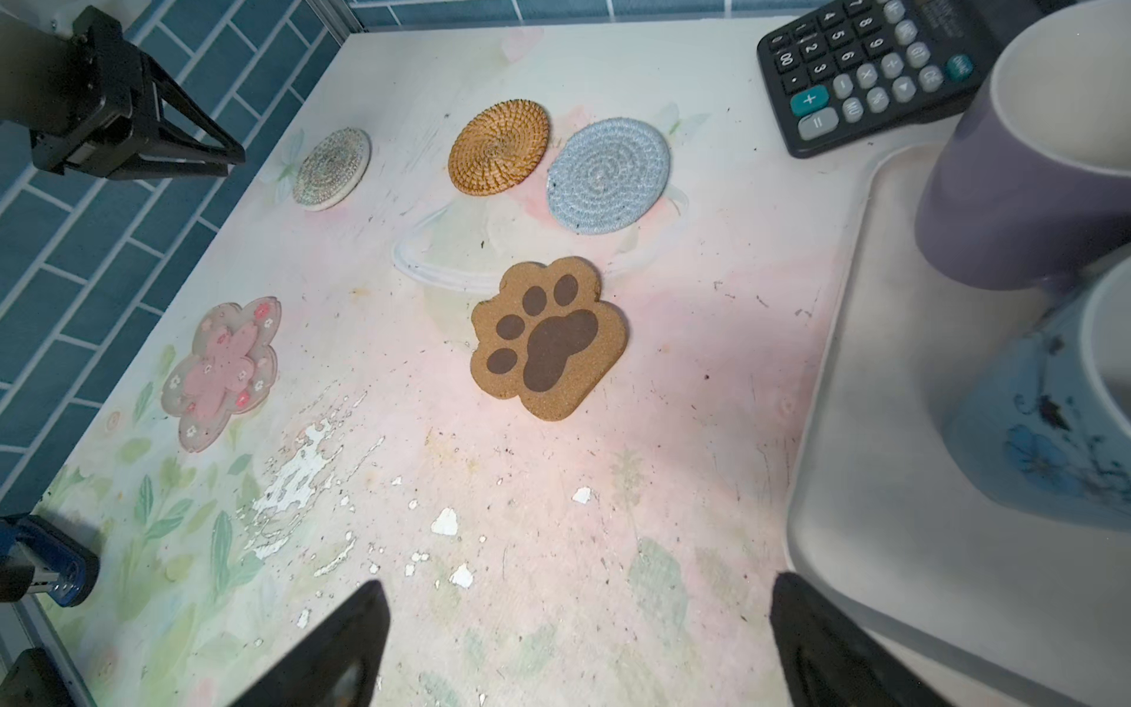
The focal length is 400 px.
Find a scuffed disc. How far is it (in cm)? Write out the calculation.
Position in the image: (331, 170)
Edges: (301, 206), (365, 132)
Apparent size = √((365 - 301)² + (206 - 132)²) = 98 px
Physical size ≈ 11.0 cm
Depth = focal length × physical size / apparent size = 400 × 11.0 / 98 = 44.9 cm
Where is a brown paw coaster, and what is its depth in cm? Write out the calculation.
Position in the image: (551, 334)
Edges: (493, 395), (597, 273)
Apparent size = √((597 - 493)² + (395 - 273)²) = 160 px
Physical size ≈ 11.7 cm
Depth = focal length × physical size / apparent size = 400 × 11.7 / 160 = 29.2 cm
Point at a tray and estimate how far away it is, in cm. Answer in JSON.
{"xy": [999, 590], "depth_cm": 18.1}
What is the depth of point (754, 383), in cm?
24.7
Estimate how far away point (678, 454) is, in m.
0.247
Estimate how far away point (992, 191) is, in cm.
18.0
